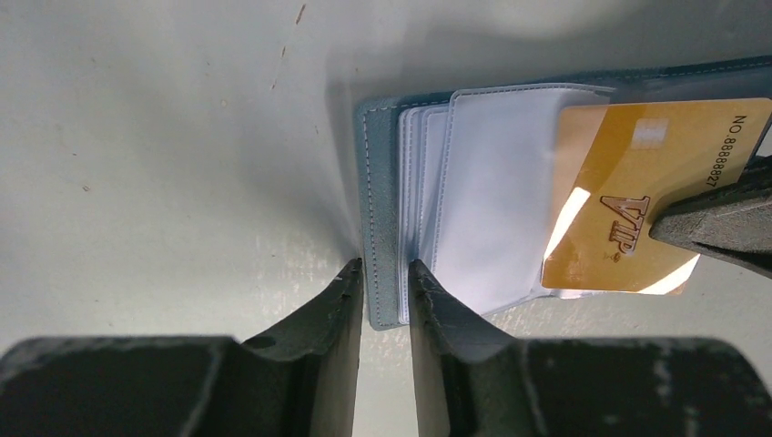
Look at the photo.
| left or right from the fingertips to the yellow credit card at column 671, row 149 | Right. |
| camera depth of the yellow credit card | 12 cm. |
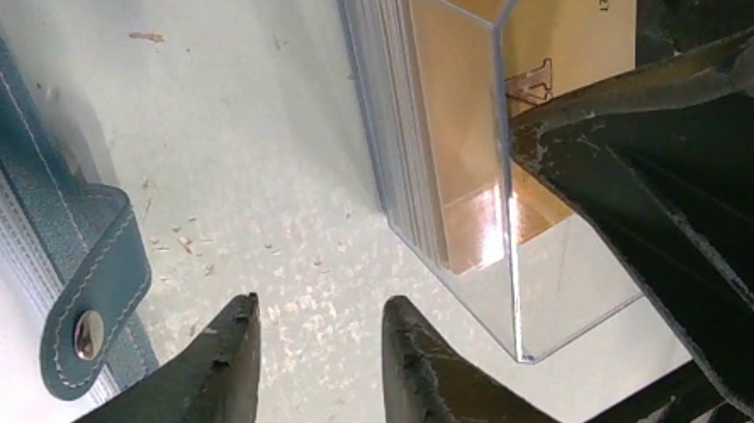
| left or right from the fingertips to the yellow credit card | Right. |
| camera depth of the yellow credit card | 16 cm. |
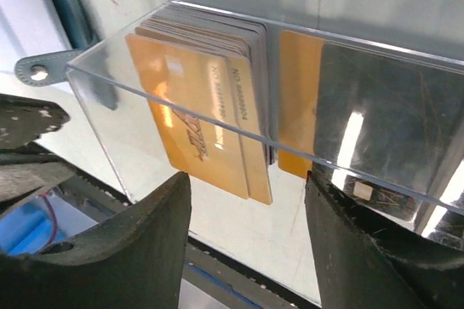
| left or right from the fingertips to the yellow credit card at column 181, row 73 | Left. |
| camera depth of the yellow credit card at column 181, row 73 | 15 cm. |
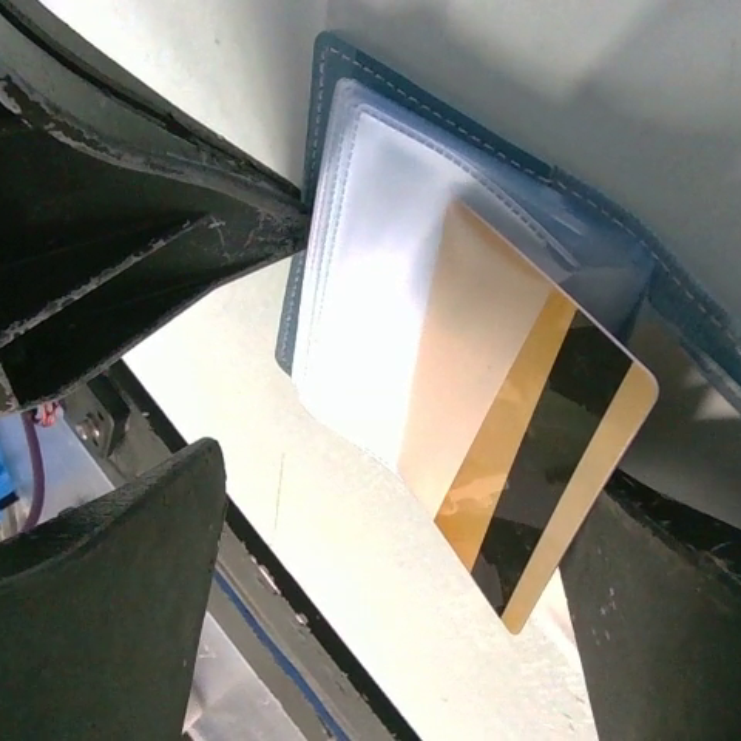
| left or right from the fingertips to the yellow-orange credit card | Right. |
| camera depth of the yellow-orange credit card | 12 cm. |
